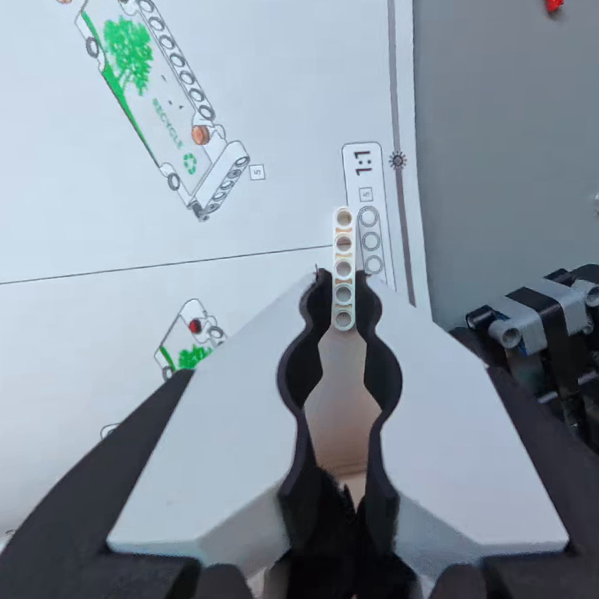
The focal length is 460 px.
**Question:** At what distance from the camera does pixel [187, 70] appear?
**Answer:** 143 millimetres

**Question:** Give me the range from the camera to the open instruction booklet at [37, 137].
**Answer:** 140 millimetres

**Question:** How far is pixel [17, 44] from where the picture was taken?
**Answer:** 137 millimetres

